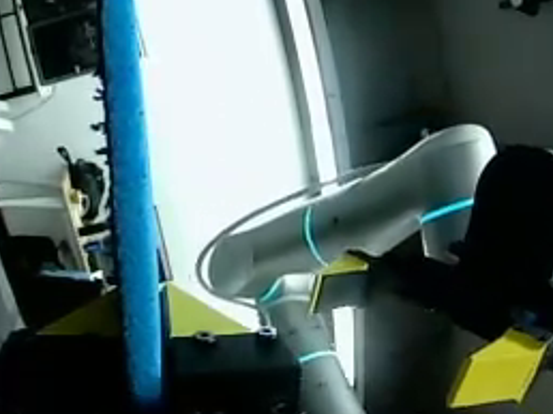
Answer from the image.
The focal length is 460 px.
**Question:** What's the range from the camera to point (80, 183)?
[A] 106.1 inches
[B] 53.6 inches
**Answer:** A

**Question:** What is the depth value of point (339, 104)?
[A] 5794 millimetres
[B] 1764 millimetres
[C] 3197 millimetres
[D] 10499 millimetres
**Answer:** C

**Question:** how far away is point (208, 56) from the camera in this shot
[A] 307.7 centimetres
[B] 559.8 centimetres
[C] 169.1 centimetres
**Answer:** A

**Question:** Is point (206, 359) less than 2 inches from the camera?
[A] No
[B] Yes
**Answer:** A

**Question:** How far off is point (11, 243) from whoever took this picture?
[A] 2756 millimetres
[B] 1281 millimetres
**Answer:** A

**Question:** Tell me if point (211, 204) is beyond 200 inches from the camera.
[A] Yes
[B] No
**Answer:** B

